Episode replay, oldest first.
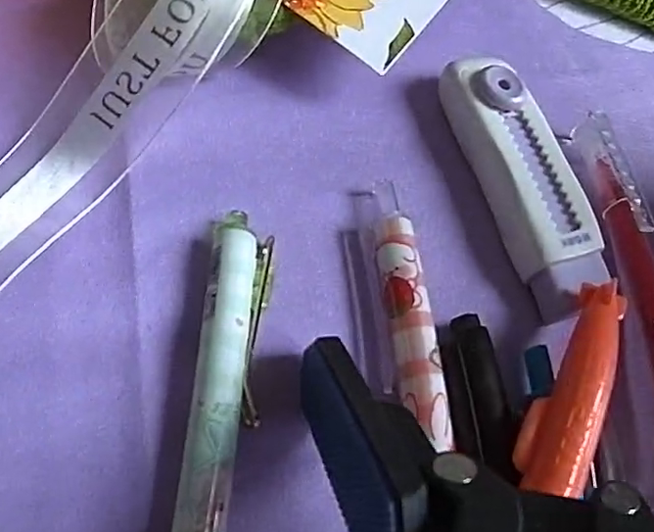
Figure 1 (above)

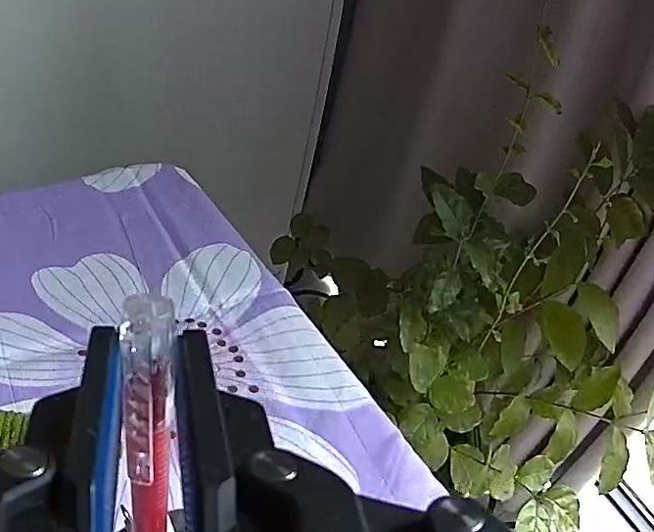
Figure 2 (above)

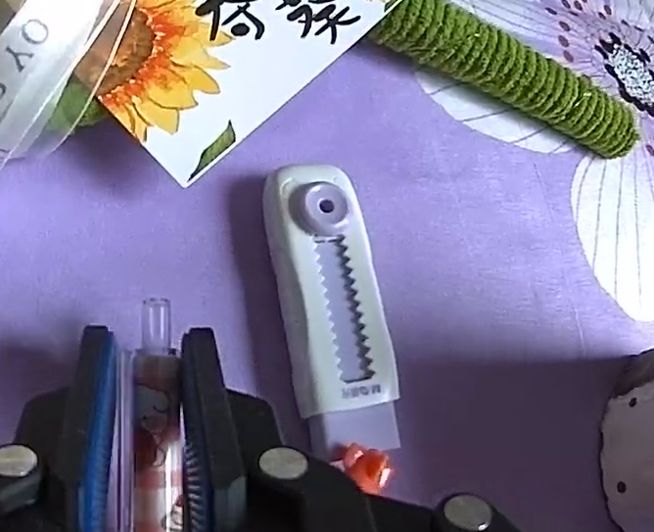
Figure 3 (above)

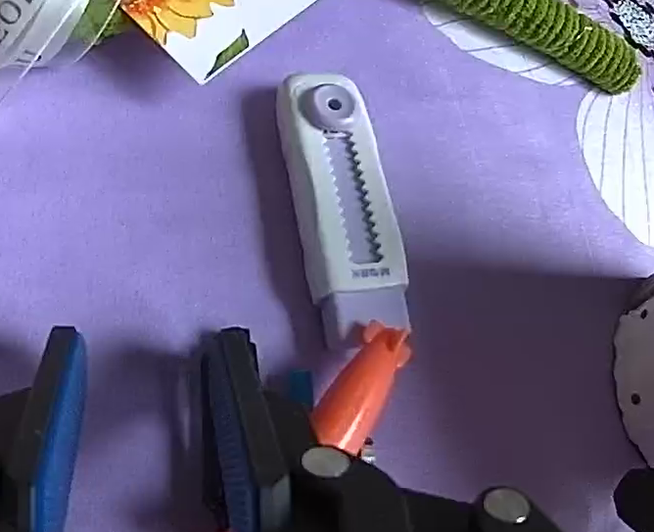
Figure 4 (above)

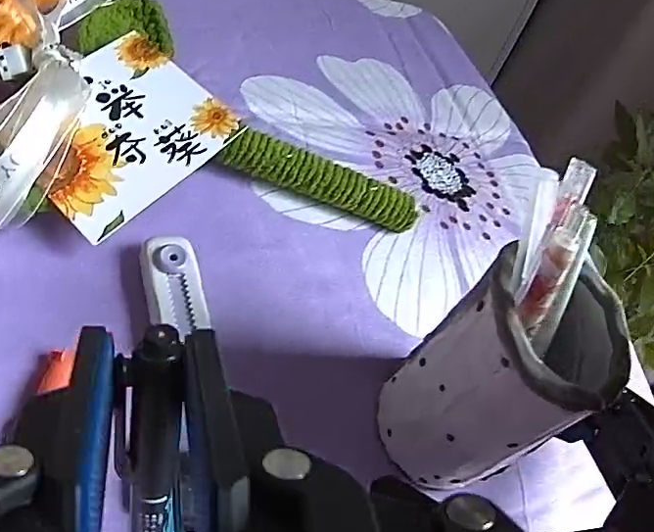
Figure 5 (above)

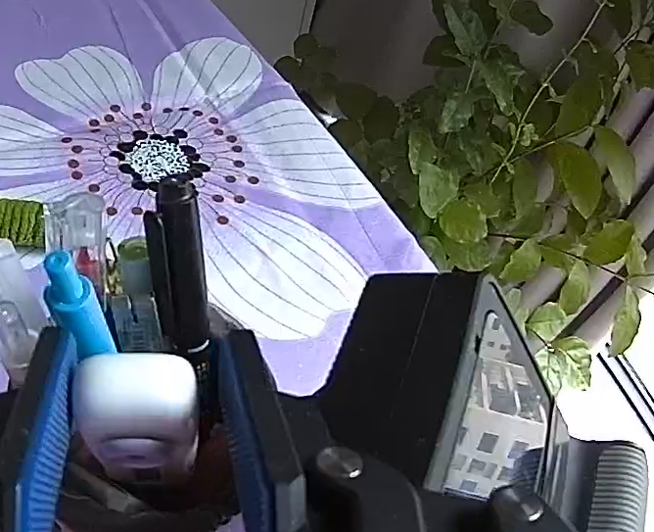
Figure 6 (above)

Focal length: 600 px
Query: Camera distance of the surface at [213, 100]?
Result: About 37.0 cm
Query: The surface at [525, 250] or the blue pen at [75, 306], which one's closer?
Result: The blue pen at [75, 306]
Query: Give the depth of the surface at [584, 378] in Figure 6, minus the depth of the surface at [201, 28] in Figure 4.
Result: 39.6 cm
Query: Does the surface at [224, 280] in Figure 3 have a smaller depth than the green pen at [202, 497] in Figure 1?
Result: No
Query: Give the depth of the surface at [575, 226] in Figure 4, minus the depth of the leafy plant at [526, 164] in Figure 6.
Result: -42.8 cm
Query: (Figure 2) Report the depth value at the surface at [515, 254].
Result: About 61.0 cm
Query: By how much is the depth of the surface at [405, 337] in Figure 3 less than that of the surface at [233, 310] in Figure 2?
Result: 25.1 cm
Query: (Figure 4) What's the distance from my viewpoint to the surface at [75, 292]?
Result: About 14.0 cm
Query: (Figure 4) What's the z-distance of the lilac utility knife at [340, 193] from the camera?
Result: About 15.7 cm
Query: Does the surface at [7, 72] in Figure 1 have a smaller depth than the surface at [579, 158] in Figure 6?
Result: Yes
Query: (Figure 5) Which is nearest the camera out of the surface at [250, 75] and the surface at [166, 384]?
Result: The surface at [166, 384]
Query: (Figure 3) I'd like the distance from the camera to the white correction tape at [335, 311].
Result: About 15.2 cm
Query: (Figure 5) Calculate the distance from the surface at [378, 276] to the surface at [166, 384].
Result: About 22.2 cm
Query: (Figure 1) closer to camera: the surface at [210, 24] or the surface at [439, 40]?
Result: The surface at [210, 24]
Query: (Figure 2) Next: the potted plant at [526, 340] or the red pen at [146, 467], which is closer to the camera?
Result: The red pen
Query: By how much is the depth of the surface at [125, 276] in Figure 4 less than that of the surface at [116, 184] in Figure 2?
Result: 34.9 cm
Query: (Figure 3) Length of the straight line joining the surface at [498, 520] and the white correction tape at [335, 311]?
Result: About 8.2 cm
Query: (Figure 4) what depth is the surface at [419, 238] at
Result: About 17.5 cm
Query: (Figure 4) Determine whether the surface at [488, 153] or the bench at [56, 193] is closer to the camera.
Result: The bench at [56, 193]
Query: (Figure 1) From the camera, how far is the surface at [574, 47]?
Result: About 20.5 cm
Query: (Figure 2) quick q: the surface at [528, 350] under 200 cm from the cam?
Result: Yes
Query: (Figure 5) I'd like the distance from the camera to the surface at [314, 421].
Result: About 26.8 cm
